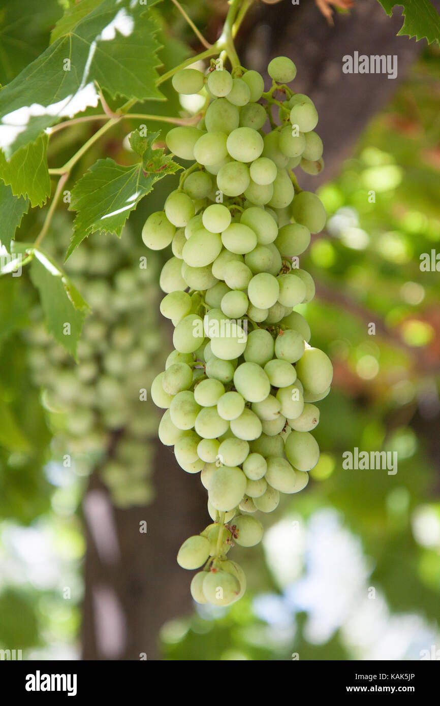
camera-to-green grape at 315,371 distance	38.1 centimetres
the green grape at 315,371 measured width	1.6 centimetres
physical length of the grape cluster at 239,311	23.5 centimetres
